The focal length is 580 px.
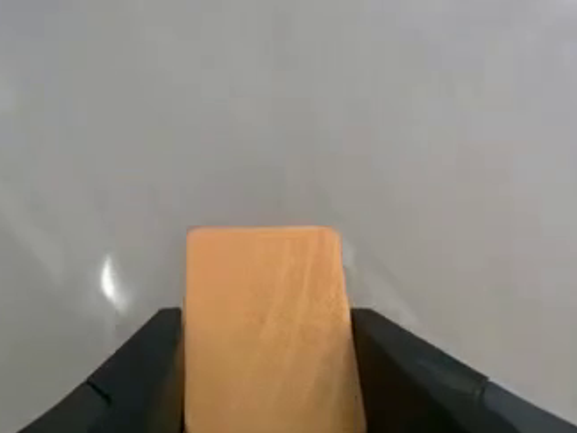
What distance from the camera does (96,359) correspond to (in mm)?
149

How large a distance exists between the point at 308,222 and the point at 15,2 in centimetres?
10.2

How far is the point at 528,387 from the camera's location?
163 mm

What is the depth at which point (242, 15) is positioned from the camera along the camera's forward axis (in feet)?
0.535

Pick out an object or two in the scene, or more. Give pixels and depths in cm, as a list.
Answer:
- orange block (265, 334): 9.9 cm

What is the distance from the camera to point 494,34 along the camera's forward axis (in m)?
0.172

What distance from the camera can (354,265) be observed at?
160 millimetres

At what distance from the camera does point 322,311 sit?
0.337ft

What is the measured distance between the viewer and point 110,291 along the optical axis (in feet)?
0.495

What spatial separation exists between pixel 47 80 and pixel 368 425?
12.3 centimetres

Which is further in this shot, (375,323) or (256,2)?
(256,2)

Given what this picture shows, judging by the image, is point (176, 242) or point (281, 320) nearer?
point (281, 320)

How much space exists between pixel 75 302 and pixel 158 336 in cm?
7.1

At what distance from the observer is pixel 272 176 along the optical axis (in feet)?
0.524

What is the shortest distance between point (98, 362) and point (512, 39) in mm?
146

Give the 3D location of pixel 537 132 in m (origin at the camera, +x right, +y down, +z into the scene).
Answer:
(0.069, -0.023, 0.170)

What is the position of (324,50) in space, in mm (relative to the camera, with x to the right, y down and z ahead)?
(9, -46, 165)
